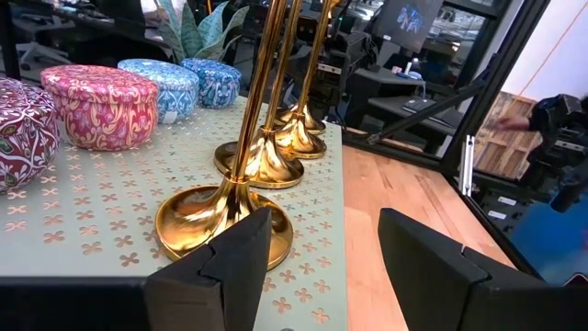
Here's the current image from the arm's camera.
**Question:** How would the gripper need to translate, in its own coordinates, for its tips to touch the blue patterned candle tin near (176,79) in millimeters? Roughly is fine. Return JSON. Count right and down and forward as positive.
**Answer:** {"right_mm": -110, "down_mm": -41, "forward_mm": 158}

